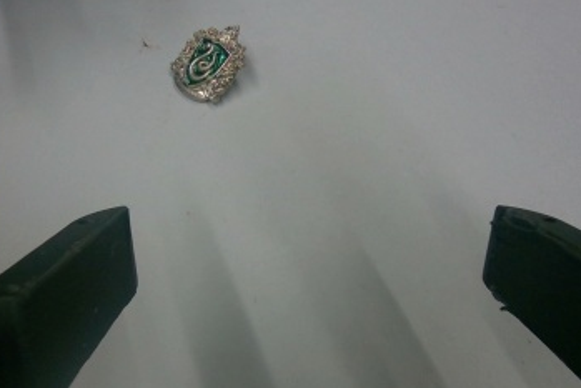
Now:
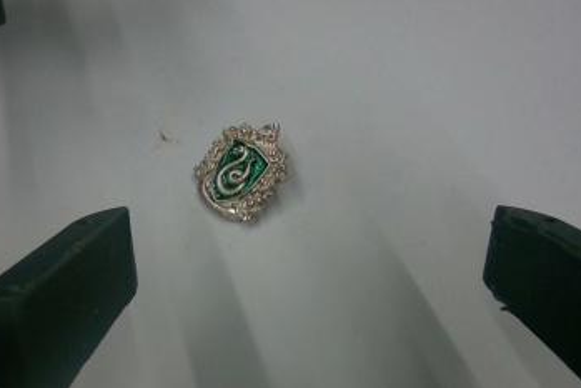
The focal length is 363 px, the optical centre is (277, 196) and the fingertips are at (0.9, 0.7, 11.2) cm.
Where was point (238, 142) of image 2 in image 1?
[206, 40]
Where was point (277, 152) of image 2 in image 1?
[236, 46]
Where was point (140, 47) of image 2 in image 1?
out of view
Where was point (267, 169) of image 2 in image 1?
[228, 58]
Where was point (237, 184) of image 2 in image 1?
[204, 71]
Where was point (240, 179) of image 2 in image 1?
[207, 67]
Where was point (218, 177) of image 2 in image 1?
[190, 67]
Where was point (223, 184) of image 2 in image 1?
[194, 71]
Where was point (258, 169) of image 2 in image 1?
[222, 58]
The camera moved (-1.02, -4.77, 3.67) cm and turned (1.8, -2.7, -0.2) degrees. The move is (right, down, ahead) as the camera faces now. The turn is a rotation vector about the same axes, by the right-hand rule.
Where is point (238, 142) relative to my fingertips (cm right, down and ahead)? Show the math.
Match in image 1: (206, 40)
Lens distortion: small
Without the rotation = (206, 40) rotated by (-1.8, 2.7, 0.2) degrees = (225, 54)
Parallax in y = 54 - 142 = -88 px
Pixels from centre = 54 - 196 = -142 px
Depth = (focal length * move down - pixels from centre * move ahead) / parallax = (363 * (-4.77) - (-142) * 3.67) / (-88) = (-1731.51 - (-521.14)) / (-88) = -1210.37 / (-88) = 13.8 cm
Right of the camera = (x - centre x) * depth / focal length = (238 - 277) * 13.8 / 363 = -1.5 cm
Down from the camera = (y - centre y) * depth / focal length = (142 - 196) * 13.8 / 363 = -2.1 cm
From the fingertips = (right, down, depth) - fingertips = (-1.5, -2.1, 13.8) - (0.9, 0.7, 11.2) = (-2.4, -2.8, 2.6) cm
If I closed now, would that point be between the fingertips? no
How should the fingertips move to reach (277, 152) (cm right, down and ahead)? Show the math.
Match in image 1: (236, 46)
Lens distortion: small
Without the rotation = (236, 46) rotated by (-1.8, 2.7, 0.2) degrees = (254, 60)
Parallax in y = 60 - 152 = -92 px
Pixels from centre = 60 - 196 = -136 px
Depth = (focal length * move down - pixels from centre * move ahead) / parallax = (363 * (-4.77) - (-136) * 3.67) / (-92) = (-1731.51 - (-499.12)) / (-92) = -1232.39 / (-92) = 13.4 cm
Right of the camera = (x - centre x) * depth / focal length = (277 - 277) * 13.4 / 363 = 0.0 cm
Down from the camera = (y - centre y) * depth / focal length = (152 - 196) * 13.4 / 363 = -1.6 cm
From the fingertips = (right, down, depth) - fingertips = (0.0, -1.6, 13.4) - (0.9, 0.7, 11.2) = (-0.9, -2.3, 2.2) cm
If I closed now, would that point be between the fingertips? no
